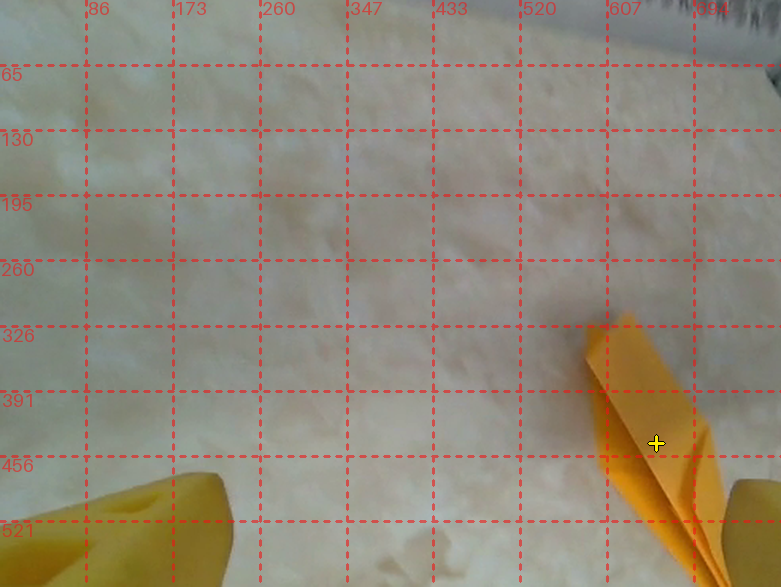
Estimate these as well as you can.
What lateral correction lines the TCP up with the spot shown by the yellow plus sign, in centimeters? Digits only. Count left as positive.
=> -11.2
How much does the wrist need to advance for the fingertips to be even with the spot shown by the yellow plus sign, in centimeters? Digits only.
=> 23.5
